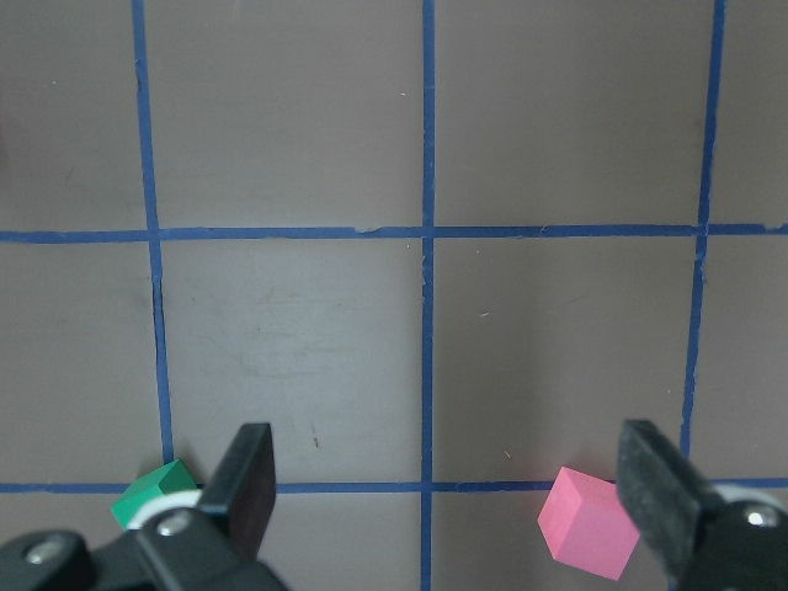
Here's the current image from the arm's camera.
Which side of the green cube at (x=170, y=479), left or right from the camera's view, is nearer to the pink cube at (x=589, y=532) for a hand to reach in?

Right.

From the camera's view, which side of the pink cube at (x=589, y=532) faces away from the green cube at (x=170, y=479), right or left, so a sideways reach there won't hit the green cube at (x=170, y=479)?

Right.

